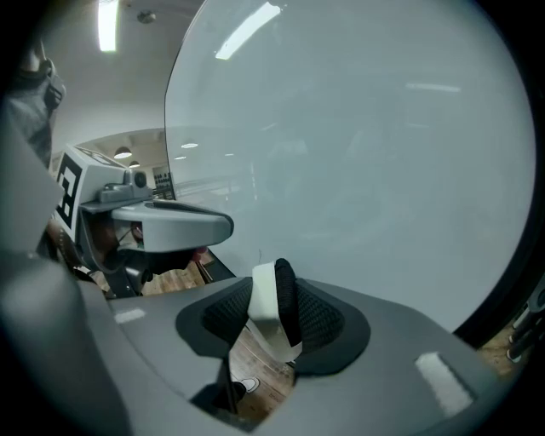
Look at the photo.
Between the spot at pixel (361,238) and the spot at pixel (386,184), the nearer to the camera turns out to be the spot at pixel (386,184).
The z-distance from the camera to the spot at pixel (365,217) is 0.088 m.
Along the camera's viewing axis, the spot at pixel (279,109) is 0.109 m out.
Comparing the spot at pixel (245,289) with the spot at pixel (317,192), the object at greater depth is the spot at pixel (317,192).
